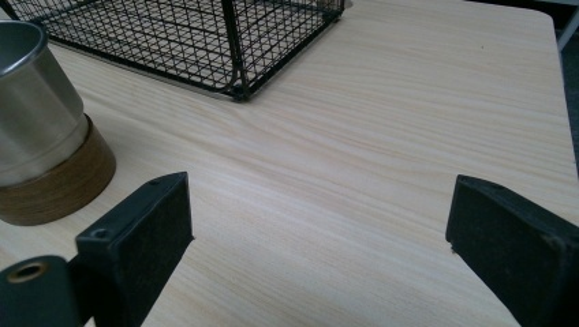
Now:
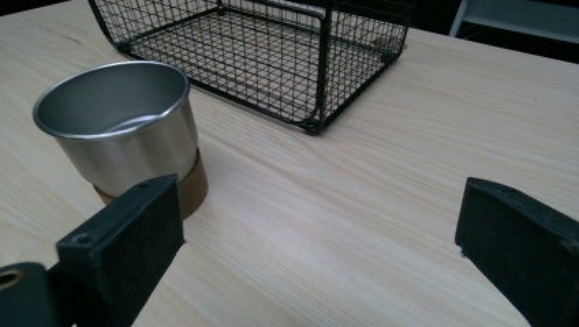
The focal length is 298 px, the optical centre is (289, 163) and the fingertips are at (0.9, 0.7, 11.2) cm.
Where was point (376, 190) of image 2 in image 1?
[307, 153]
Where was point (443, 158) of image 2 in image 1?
[383, 114]
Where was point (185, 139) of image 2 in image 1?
[55, 105]
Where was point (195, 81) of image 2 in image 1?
[112, 55]
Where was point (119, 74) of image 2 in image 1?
out of view
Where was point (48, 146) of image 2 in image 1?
out of view
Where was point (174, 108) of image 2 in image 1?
[22, 62]
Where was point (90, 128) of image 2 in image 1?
out of view
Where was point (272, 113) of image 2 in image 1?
[195, 83]
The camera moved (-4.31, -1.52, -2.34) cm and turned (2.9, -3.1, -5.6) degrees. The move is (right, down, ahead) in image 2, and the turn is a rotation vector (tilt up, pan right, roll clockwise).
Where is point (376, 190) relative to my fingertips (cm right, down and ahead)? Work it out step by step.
In image 1: (307, 153)
Lens distortion: small
With the camera's turn undone = (307, 153) rotated by (-2.9, 3.1, 5.6) degrees = (323, 171)
Disparity in x = 323 − 376 = -53 px
Pixels from centre = 323 − 289 = 34 px
Depth = (focal length × move right − pixels from centre × move ahead) / disparity = (298 × (-4.31) − 34 × (-2.34)) / (-53) = (-1284.38 − (-79.56)) / (-53) = -1204.82 / (-53) = 22.7 cm
Right of the camera = (x − centre x) × depth / focal length = (376 − 289) × 22.7 / 298 = 6.6 cm
Down from the camera = (y − centre y) × depth / focal length = (190 − 163) × 22.7 / 298 = 2.1 cm
From the fingertips = (right, down, depth) − fingertips = (6.6, 2.1, 22.7) − (0.9, 0.7, 11.2) = (5.7, 1.4, 11.5) cm
Would closing now pinch that exact spot? no
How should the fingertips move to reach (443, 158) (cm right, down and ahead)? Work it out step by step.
In image 1: (383, 114)
Lens distortion: small
With the camera's turn undone = (383, 114) rotated by (-2.9, 3.1, 5.6) degrees = (404, 139)
Disparity in x = 404 − 443 = -39 px
Pixels from centre = 404 − 289 = 115 px
Depth = (focal length × move right − pixels from centre × move ahead) / disparity = (298 × (-4.31) − 115 × (-2.34)) / (-39) = (-1284.38 − (-269.1)) / (-39) = -1015.28 / (-39) = 26.0 cm
Right of the camera = (x − centre x) × depth / focal length = (443 − 289) × 26.0 / 298 = 13.4 cm
Down from the camera = (y − centre y) × depth / focal length = (158 − 163) × 26.0 / 298 = -0.4 cm
From the fingertips = (right, down, depth) − fingertips = (13.4, -0.4, 26.0) − (0.9, 0.7, 11.2) = (12.5, -1.1, 14.8) cm
Would closing now pinch that exact spot? no
